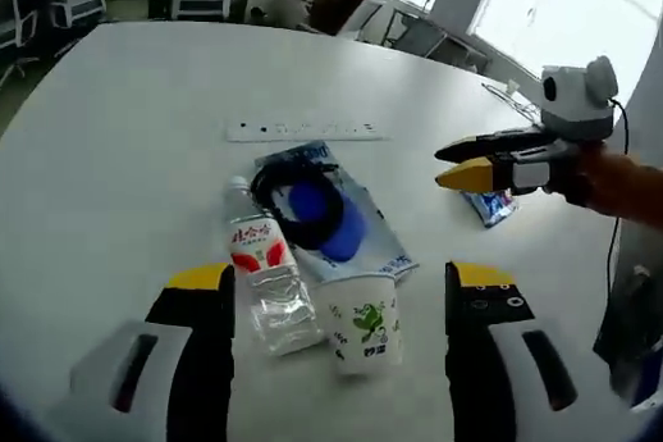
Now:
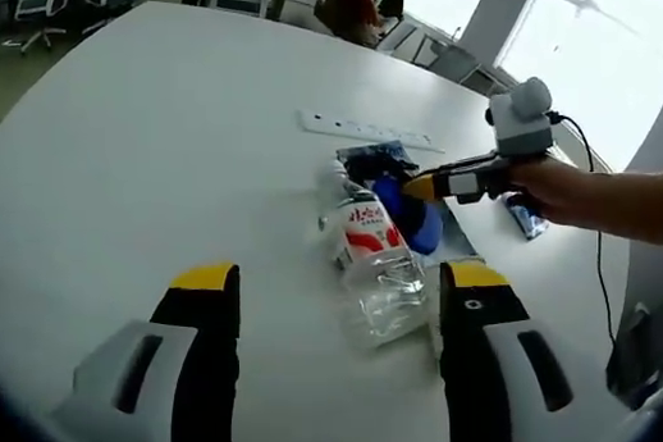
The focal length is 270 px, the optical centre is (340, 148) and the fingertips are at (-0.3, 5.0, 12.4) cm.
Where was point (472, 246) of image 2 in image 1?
[405, 247]
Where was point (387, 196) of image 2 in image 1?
[301, 203]
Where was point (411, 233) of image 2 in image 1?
[321, 242]
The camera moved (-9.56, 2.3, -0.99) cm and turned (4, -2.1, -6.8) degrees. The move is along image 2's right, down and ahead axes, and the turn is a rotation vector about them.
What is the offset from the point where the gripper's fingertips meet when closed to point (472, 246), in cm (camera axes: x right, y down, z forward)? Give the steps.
In image 1: (405, 247)
Lens distortion: too large to triangulate
Depth ≈ 29.5 cm
Right of the camera ≈ 16.7 cm
Down from the camera ≈ 12.3 cm
From the fingertips = (right, down, depth) - fingertips = (16.7, 12.3, 29.5) - (-0.3, 5.0, 12.4) = (17.0, 7.3, 17.1) cm
Is that point where the fingertips would close? no
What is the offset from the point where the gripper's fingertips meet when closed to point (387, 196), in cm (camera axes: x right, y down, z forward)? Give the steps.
In image 1: (301, 203)
Lens distortion: small
Without the rotation = (301, 203) rotated by (-4, 2.1, 6.8) degrees = (303, 218)
Parallax in x = 303 - 387 = -84 px
Pixels from centre = 303 - 340 = -37 px
Depth = (focal length * move right - pixels from centre * move ahead) / parallax = (270 * (-9.56) - (-37) * (-0.99)) / (-84) = (-2581.2 - 36.63) / (-84) = -2617.83 / (-84) = 31.2 cm
Right of the camera ≈ 5.6 cm
Down from the camera ≈ 5.6 cm
From the fingertips = (right, down, depth) - fingertips = (5.6, 5.6, 31.2) - (-0.3, 5.0, 12.4) = (5.9, 0.6, 18.8) cm
Is that point where the fingertips would close? no
